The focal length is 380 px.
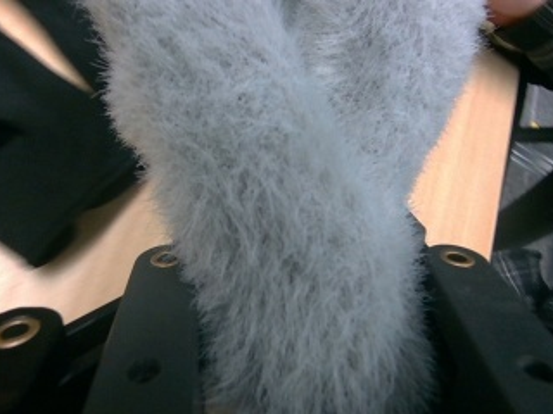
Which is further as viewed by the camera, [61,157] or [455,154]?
[455,154]

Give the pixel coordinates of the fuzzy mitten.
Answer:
(287, 199)

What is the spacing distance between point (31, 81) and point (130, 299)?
18.9 cm

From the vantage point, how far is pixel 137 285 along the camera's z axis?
71mm

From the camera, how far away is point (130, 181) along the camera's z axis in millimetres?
203

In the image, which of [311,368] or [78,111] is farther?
[78,111]

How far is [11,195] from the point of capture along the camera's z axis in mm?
172

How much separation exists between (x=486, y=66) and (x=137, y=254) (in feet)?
1.12

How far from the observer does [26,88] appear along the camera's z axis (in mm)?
195

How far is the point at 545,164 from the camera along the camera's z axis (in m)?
1.20

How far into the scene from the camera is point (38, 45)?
0.22 m

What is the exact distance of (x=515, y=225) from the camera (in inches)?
18.16

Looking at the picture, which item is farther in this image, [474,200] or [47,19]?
[474,200]

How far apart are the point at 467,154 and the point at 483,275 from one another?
0.25 m

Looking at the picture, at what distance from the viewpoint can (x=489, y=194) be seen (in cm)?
28.9

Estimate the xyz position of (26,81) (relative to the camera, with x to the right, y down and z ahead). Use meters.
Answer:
(-0.135, -0.068, 0.197)

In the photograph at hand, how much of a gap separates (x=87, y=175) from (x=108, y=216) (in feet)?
0.09

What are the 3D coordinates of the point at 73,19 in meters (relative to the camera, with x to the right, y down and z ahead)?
(-0.121, -0.112, 0.218)
